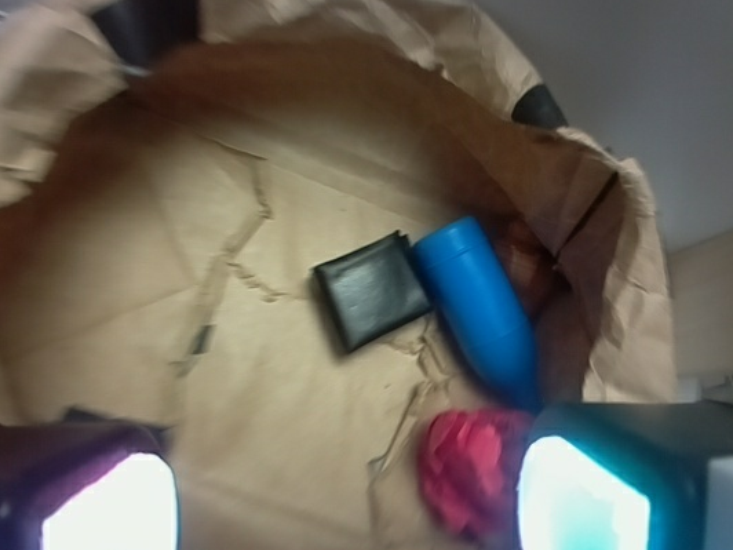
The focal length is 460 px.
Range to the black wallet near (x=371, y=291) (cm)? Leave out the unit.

24.4

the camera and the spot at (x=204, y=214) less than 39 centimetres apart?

yes

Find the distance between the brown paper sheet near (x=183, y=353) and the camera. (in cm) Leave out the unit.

22.9

